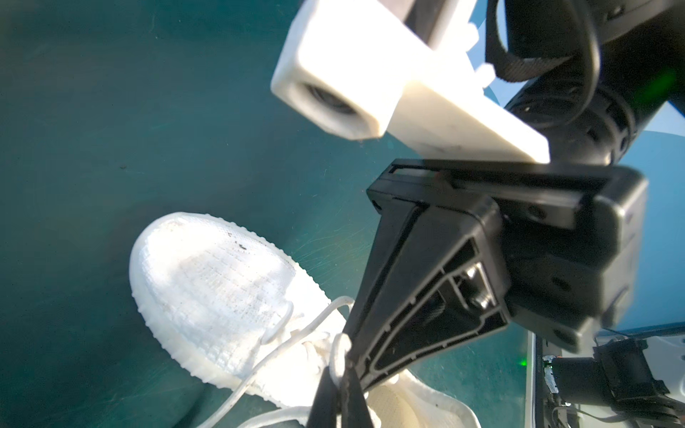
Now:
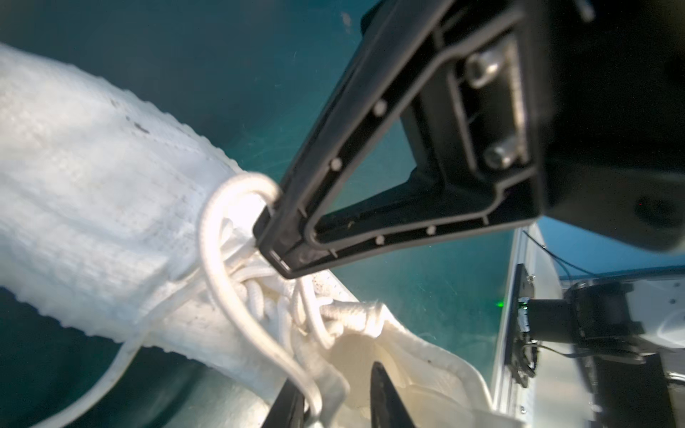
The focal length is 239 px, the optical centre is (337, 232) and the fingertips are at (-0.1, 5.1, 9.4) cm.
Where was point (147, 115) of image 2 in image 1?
[244, 237]
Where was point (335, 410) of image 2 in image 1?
out of view
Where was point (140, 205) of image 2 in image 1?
[239, 295]
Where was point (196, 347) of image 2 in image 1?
[273, 391]
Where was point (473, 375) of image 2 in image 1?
[468, 413]
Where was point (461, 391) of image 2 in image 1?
[461, 426]
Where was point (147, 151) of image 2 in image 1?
[245, 261]
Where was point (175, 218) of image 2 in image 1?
[257, 301]
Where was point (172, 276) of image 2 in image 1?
[263, 341]
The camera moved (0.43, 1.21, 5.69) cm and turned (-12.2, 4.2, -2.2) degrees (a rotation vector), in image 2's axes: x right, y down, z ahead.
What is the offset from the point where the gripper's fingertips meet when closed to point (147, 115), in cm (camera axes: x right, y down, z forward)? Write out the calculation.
Match in image 1: (244, 237)
Lens distortion: small
Corrected for the turn = (244, 237) rotated by (12.2, -4.2, 2.2) degrees = (222, 181)
Shift in x = 222 - 147 = 75 px
Pixels from centre = 222 - 337 = -115 px
Depth = (focal length × move right - pixels from centre × move ahead) / shift = (239 × 0.43 - (-115) × 5.69) / 75 = (102.77 - (-654.35)) / 75 = 757.12 / 75 = 10.1 cm
Right of the camera ≈ -8.0 cm
Down from the camera ≈ -4.7 cm
Offset = (right, down, depth) - fingertips = (-8.0, -4.7, 10.1) - (-0.1, 5.1, 9.4) = (-7.9, -9.8, 0.7) cm
If I closed now, would that point be between the fingertips? no
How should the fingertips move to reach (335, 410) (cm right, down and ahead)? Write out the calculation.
Match in image 1: out of view, so can't triangulate
Estimated depth ≈ 9.0 cm
Right of the camera ≈ -0.1 cm
Down from the camera ≈ 6.2 cm
Offset = (right, down, depth) - fingertips = (-0.1, 6.2, 9.0) - (-0.1, 5.1, 9.4) = (0.0, 1.1, -0.4) cm
If I closed now, would that point be between the fingertips? yes
